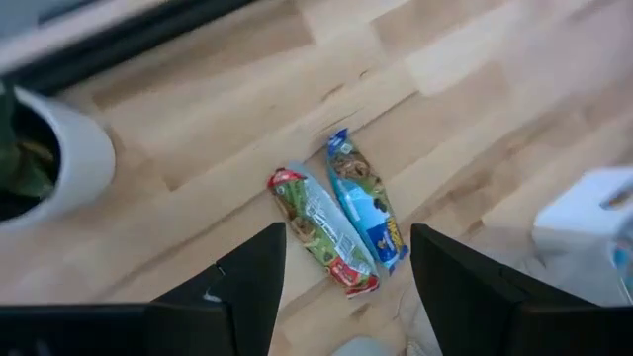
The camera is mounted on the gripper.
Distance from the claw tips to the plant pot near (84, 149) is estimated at 7in.
